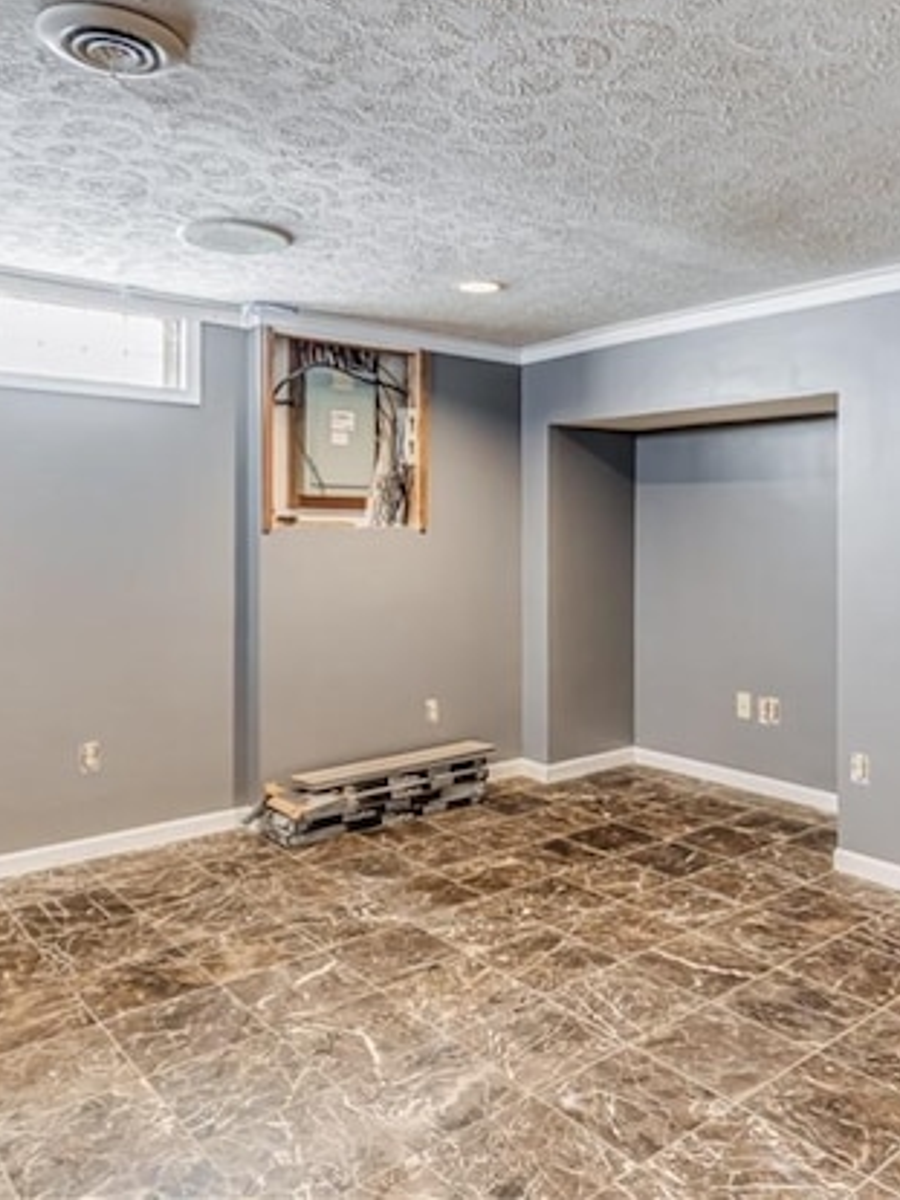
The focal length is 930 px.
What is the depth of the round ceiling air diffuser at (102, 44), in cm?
192.9
